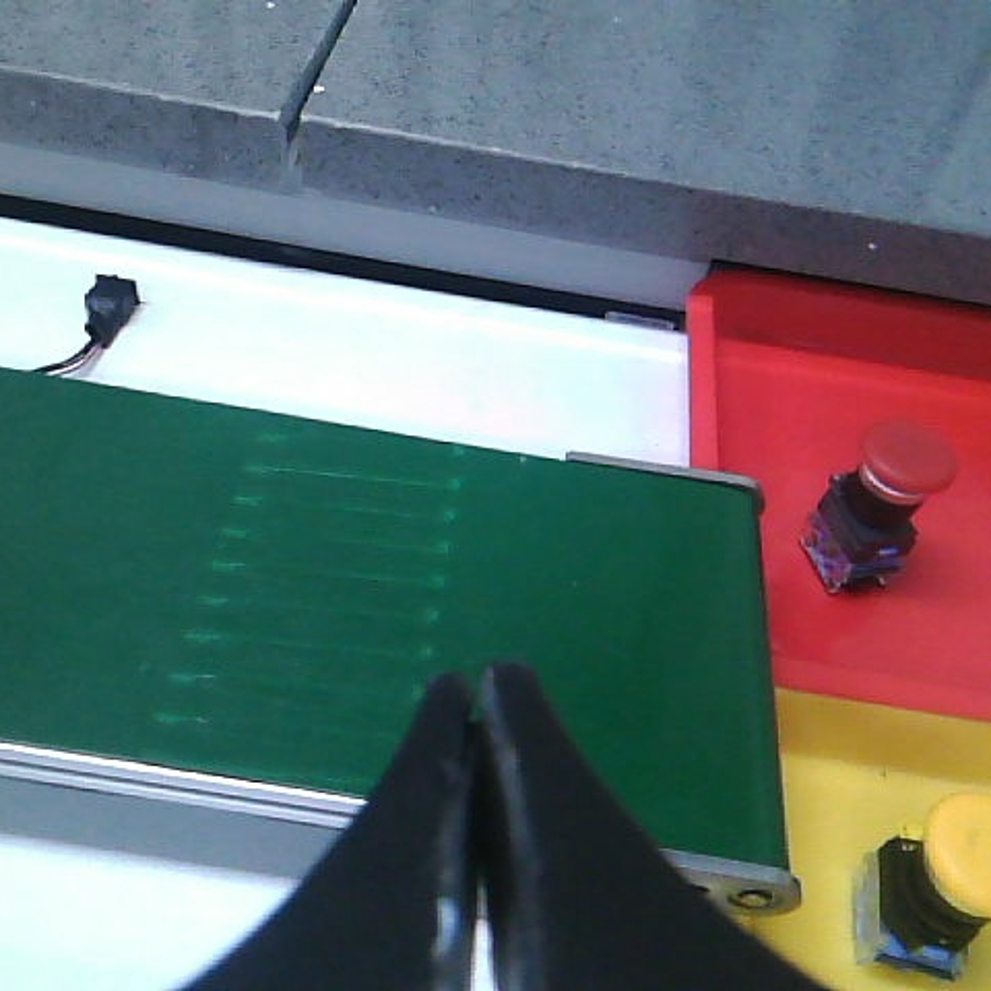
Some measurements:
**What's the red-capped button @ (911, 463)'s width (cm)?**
around 3.5 centimetres

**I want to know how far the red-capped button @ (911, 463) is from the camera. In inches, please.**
around 15.4 inches

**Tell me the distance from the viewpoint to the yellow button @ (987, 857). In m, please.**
around 0.292 metres

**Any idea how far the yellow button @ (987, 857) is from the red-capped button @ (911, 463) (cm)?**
around 15.2 centimetres

